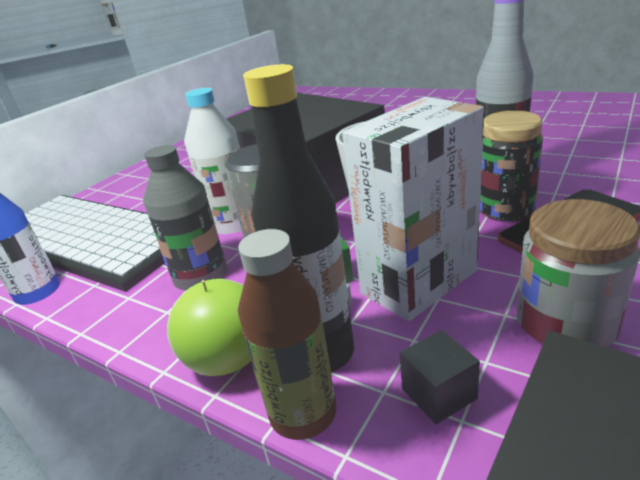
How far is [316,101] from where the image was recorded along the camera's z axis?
0.699 metres

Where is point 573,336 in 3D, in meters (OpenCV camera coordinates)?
(0.188, 0.071, 0.357)

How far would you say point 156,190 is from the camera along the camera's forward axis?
1.503 ft

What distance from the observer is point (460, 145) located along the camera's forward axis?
38.5 cm

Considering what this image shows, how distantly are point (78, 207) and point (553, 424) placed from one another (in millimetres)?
655

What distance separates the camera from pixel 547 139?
28.24 inches

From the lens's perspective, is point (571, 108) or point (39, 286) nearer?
point (39, 286)

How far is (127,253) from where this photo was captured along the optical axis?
56.1 centimetres

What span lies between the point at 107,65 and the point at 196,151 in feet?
4.437

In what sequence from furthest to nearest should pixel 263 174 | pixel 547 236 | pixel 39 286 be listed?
pixel 39 286
pixel 547 236
pixel 263 174

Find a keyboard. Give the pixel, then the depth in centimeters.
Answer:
(97, 241), 59.9 centimeters

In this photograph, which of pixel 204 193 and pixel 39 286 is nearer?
pixel 204 193

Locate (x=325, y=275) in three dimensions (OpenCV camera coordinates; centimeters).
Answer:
(0.4, 2.5, 34.1)

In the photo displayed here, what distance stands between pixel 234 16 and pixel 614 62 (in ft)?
6.269

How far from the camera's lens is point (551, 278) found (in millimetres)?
343

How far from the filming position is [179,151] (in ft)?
2.933

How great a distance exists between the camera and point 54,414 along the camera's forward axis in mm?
848

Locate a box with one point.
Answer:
(416,201)

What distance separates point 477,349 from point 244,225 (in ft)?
0.837
